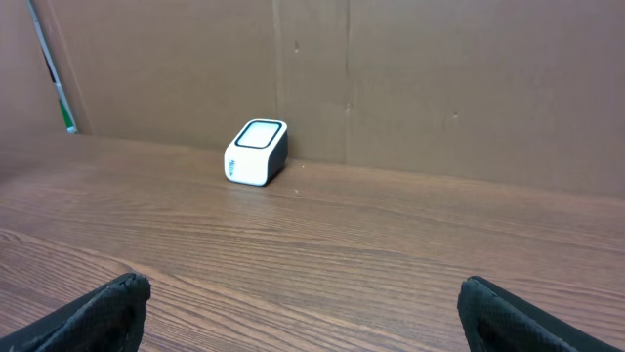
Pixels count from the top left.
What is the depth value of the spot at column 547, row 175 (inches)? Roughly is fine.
21 inches
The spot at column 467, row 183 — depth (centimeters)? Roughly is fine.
57 centimeters
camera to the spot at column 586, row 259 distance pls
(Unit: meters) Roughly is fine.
0.38 meters
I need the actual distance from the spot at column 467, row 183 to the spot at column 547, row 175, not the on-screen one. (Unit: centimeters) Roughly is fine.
13 centimeters
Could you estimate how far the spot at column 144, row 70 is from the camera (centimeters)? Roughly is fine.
77 centimeters
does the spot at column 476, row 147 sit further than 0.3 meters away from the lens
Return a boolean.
true
